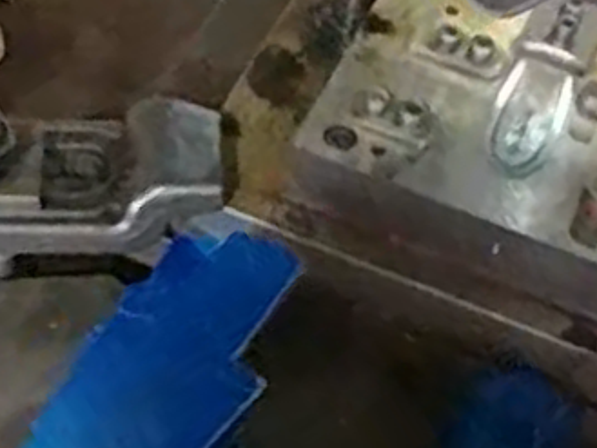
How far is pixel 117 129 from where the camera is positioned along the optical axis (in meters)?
0.60

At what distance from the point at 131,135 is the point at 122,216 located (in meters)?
0.05

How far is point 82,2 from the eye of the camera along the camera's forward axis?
800 mm

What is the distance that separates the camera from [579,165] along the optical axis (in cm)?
55.7

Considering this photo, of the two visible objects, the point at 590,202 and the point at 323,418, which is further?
the point at 323,418

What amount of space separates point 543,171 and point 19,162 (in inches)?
10.04

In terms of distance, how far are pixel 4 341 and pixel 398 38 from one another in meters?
0.26

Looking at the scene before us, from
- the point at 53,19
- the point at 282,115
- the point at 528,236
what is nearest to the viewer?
the point at 528,236

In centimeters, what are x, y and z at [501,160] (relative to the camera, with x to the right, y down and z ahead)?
(9.9, -3.1, 55.4)

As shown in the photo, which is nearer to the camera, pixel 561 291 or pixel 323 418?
pixel 561 291

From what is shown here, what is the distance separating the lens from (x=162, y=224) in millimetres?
571

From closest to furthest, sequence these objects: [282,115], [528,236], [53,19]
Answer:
1. [528,236]
2. [282,115]
3. [53,19]

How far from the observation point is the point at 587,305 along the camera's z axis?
539mm

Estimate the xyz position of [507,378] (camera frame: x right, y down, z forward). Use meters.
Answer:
(0.103, 0.076, 0.567)

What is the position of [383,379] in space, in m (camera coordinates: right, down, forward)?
(0.046, 0.084, 0.618)

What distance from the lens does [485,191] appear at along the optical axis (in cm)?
54.4

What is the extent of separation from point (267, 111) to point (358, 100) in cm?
6.4

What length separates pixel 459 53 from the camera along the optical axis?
1.922 feet

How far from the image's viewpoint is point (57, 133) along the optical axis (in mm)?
586

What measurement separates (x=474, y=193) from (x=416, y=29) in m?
0.10

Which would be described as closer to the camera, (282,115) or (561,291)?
(561,291)

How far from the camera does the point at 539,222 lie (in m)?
0.54

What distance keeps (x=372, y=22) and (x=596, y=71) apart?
11.9 centimetres
